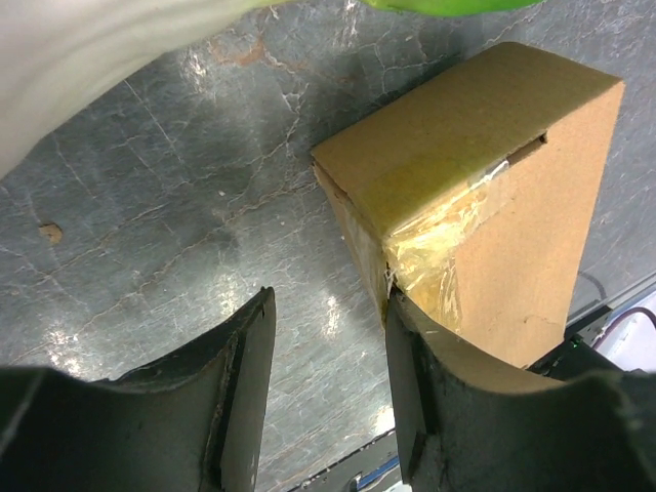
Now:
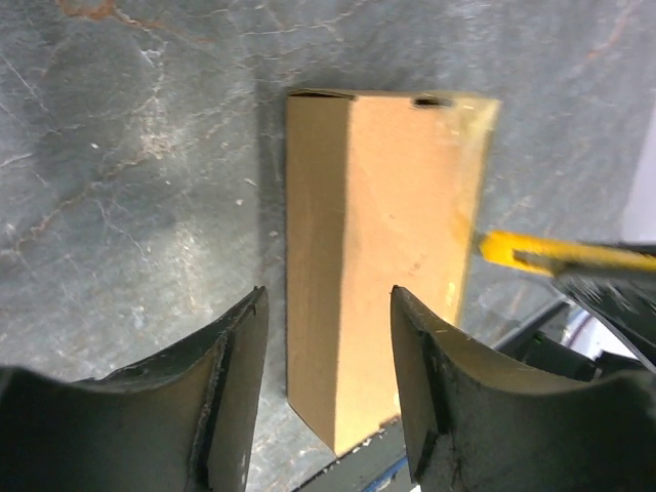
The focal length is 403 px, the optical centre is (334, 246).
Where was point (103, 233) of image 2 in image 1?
[216, 273]
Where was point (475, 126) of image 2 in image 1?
moved
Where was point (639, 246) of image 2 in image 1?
out of view
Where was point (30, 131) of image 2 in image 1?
[165, 184]
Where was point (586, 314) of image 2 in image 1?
[622, 314]
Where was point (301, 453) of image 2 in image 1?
[346, 437]
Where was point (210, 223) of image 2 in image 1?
[313, 258]
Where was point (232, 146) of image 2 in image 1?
hidden
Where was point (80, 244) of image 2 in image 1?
[195, 284]
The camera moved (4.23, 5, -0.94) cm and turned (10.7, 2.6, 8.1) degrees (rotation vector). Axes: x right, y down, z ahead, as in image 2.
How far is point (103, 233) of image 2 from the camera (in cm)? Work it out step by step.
Same point in image 1: (216, 273)
Lens distortion: small
Corrected for the turn = (216, 273) rotated by (-10.7, -2.6, -8.1) degrees = (202, 370)
Shift in y = 370 - 233 = 137 px
Pixels from centre = 370 - 246 = 124 px
Depth = (focal length × move down - pixels from centre × move ahead) / shift = (403 × 5 - 124 × (-0.94)) / 137 = (2015 - (-116.56)) / 137 = 2131.56 / 137 = 15.6 cm
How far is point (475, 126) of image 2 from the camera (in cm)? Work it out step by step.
Same point in image 1: it moved, so can't triangulate
Depth ≈ 20.1 cm
